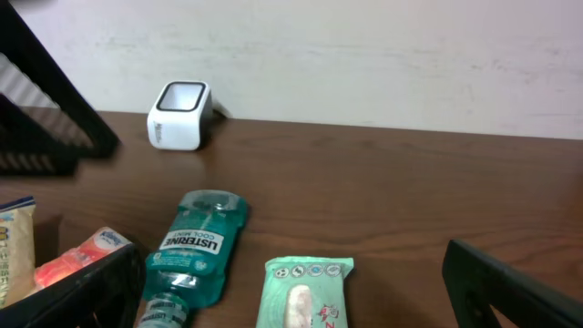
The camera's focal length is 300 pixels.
Aligning the TCP with the packet at (16, 238) requires a shift to the left.
Reaching the snack bag at (302, 297) means the fingers travel 0.011 meters right, 0.121 meters down and 0.095 meters forward.
To line the gripper up with the small white barcode scanner at (180, 112), it needs to move 0.178 meters left.
